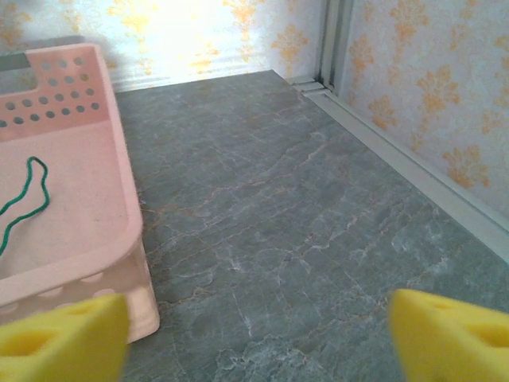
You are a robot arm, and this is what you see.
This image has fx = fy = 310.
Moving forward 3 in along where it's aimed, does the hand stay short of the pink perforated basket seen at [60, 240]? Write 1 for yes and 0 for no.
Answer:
1
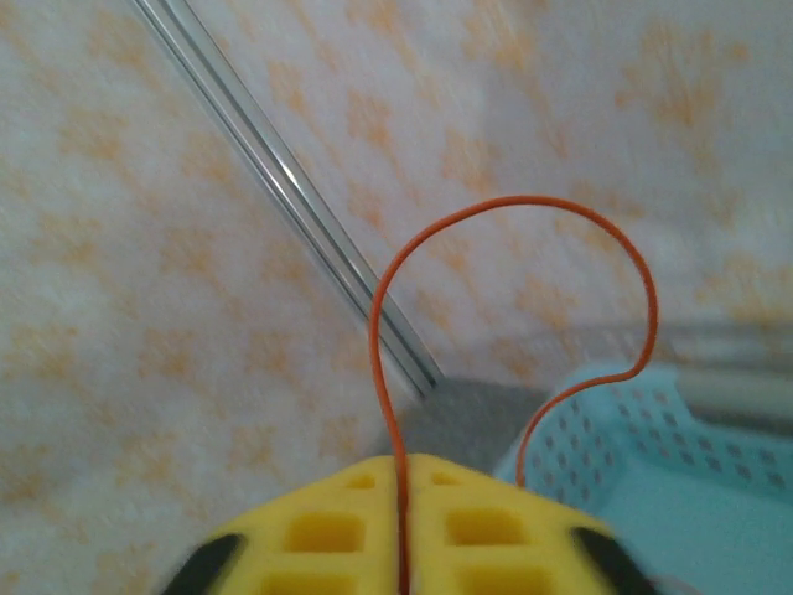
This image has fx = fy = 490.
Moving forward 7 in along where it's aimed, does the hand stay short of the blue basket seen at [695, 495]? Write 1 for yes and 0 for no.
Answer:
0
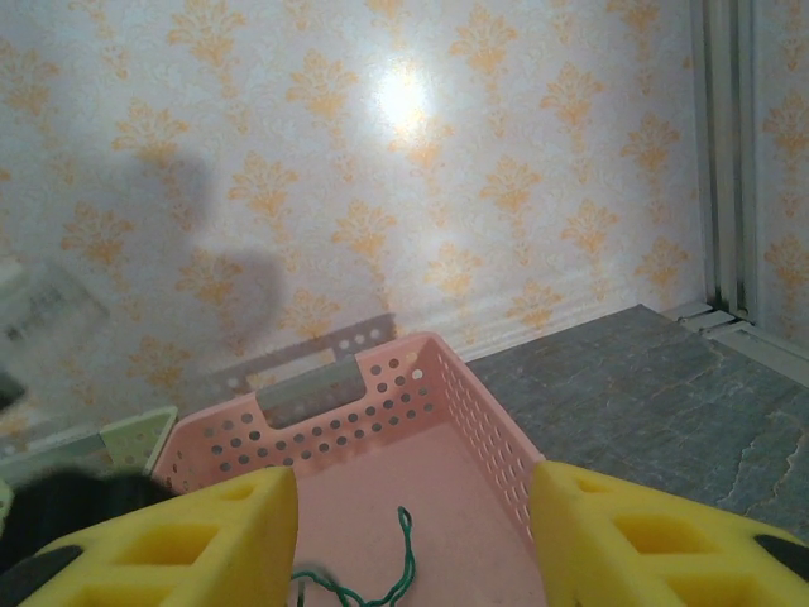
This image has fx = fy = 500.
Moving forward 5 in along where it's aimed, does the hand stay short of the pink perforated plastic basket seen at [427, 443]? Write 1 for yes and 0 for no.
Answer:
1
